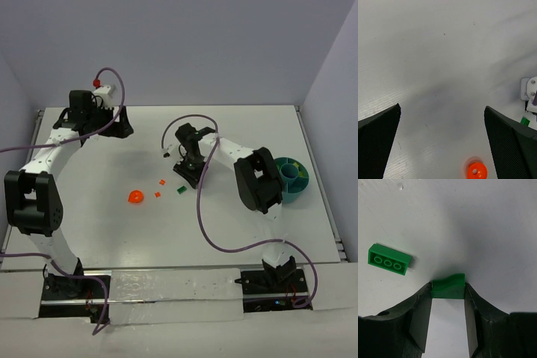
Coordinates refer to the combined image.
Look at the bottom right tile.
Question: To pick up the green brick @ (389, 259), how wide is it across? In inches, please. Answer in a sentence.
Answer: The true width of the green brick @ (389, 259) is 0.7in.

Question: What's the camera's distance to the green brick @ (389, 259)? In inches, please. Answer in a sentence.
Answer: Relative to the camera, the green brick @ (389, 259) sits at a depth of 4.7in.

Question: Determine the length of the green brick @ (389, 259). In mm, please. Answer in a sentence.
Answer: In real life, the green brick @ (389, 259) is about 32mm long.

